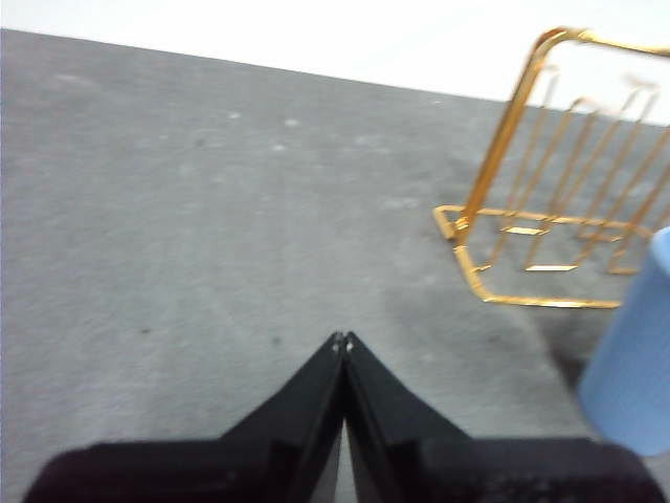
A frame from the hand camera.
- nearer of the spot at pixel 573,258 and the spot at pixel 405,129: The spot at pixel 573,258
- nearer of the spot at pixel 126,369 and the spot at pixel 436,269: The spot at pixel 126,369
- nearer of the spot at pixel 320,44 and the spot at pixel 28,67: The spot at pixel 28,67
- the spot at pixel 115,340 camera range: 260 mm
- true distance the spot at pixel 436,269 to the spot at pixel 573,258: 141 mm
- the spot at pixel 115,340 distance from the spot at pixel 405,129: 431 mm
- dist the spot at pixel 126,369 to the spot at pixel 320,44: 568 mm
